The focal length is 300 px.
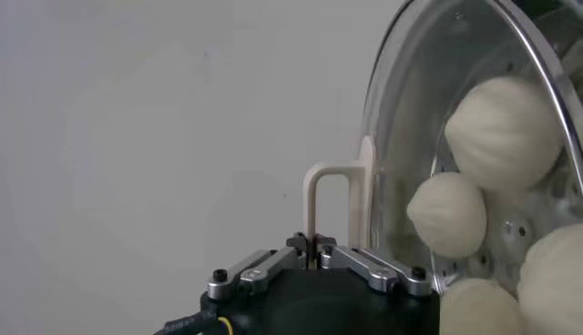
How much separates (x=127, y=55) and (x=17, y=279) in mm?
460

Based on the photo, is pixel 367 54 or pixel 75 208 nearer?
pixel 367 54

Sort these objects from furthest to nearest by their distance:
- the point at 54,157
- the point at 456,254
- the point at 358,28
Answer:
the point at 54,157 > the point at 358,28 > the point at 456,254

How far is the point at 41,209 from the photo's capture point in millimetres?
527

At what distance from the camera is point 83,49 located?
484 mm

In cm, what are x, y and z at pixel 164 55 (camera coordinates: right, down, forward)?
(-21.2, -18.6, 48.5)

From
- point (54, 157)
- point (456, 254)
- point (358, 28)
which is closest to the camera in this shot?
point (456, 254)

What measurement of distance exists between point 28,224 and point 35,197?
0.054 metres

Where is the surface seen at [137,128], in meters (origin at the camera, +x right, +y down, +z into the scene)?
(-0.266, -0.070, 0.503)

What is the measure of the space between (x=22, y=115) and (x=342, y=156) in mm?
548

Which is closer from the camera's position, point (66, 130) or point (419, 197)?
point (419, 197)

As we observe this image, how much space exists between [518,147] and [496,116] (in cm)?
2.6

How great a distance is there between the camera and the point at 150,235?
20.96 inches

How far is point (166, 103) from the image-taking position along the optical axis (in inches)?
19.54

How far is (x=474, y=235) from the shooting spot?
24.7 centimetres

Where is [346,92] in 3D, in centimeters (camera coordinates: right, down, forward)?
(8.6, -12.8, 49.2)

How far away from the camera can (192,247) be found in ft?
1.756

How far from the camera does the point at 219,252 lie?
537mm

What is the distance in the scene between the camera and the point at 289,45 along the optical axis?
479mm

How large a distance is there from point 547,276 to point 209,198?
18.14 inches

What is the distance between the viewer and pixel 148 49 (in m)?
0.484

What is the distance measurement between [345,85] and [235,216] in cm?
29.1

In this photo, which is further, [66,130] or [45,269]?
[45,269]
